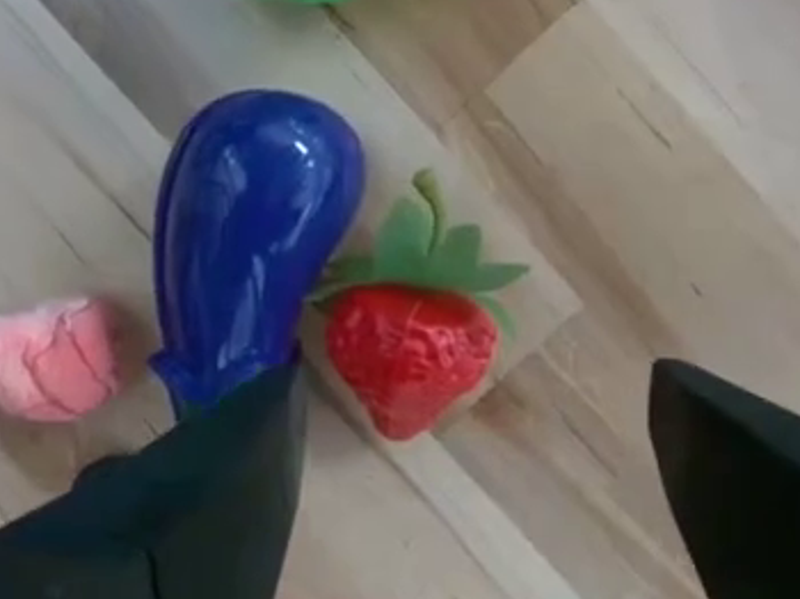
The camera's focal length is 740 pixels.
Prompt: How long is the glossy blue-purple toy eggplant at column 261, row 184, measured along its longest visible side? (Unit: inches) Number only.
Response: 2.5

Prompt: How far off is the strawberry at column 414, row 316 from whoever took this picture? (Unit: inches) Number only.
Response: 5.6

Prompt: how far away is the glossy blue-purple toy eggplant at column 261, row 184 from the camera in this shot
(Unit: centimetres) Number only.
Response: 13.6

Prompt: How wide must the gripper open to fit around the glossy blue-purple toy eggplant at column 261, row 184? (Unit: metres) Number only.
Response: 0.032

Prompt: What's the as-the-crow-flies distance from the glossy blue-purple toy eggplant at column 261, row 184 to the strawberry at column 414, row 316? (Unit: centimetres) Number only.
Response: 3.8

